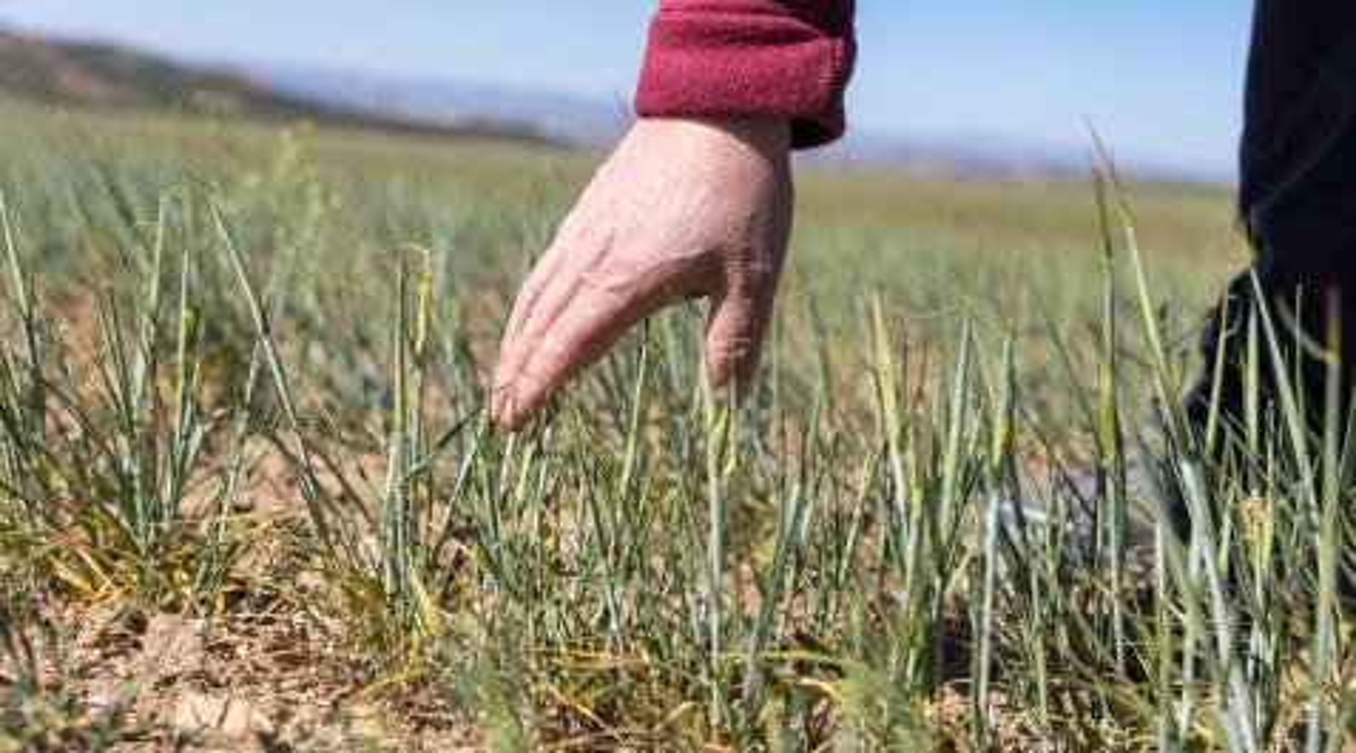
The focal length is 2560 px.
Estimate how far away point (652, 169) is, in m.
1.027
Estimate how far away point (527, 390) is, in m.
1.050
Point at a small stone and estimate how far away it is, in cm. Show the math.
Location: (214, 714)
Edges: (174, 711), (251, 717)
Size in pixels = √((251 - 174)² + (717 - 711)²) = 77 px
Real size ≈ 3.0 cm
Distance from the camera = focal length · real size / size in pixels = 2560 · 3.0 / 77 = 99.7 cm
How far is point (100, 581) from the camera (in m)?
1.111
